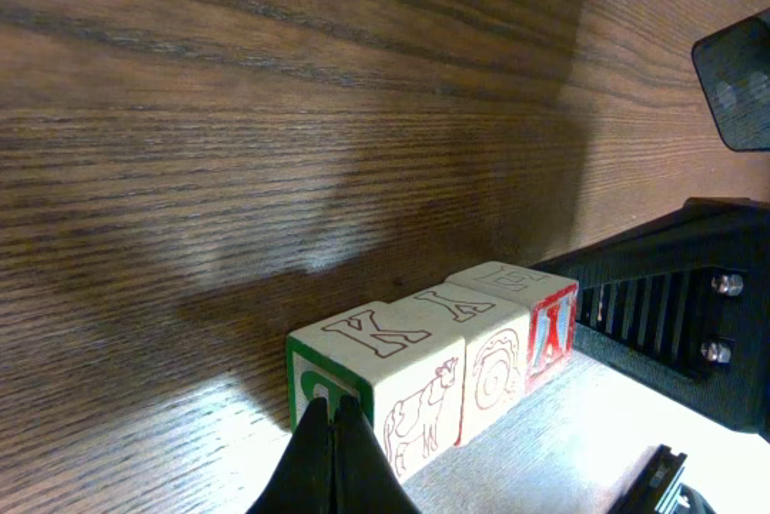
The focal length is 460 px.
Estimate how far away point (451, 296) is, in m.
0.132
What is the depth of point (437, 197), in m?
0.140
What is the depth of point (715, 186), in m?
0.378
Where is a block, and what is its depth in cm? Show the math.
Location: (372, 356)
Endpoints: (287, 347), (459, 420)
Span in pixels = √((459 − 287)² + (420 − 347)²) = 187 px
Actual span ≈ 4.4 cm
Distance = focal length × actual span / span in pixels = 460 × 4.4 / 187 = 10.8 cm
